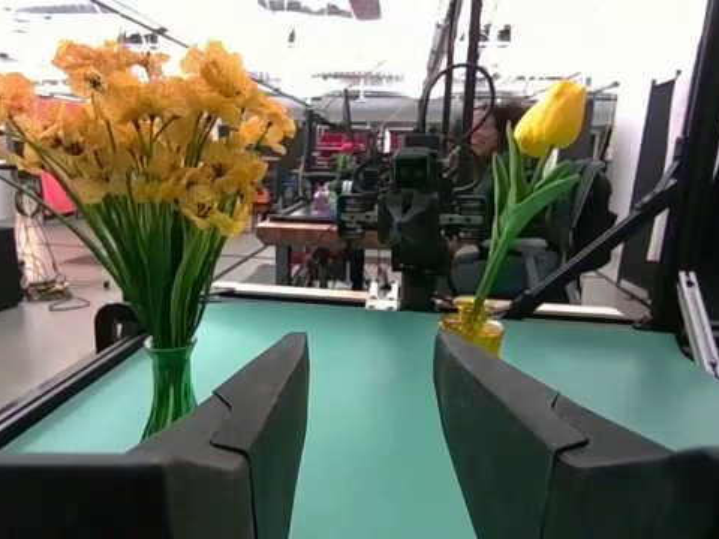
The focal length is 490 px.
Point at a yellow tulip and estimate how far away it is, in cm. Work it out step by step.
Position in the image: (547, 129)
Endpoints: (525, 153), (584, 90)
Apparent size = sqrt((584 - 525)^2 + (153 - 90)^2) = 86 px
Actual size ≈ 7.1 cm
Distance = focal length * actual size / apparent size = 490 * 7.1 / 86 = 40.5 cm
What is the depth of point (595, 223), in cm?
212.5
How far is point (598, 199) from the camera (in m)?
2.12
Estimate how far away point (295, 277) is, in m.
2.12
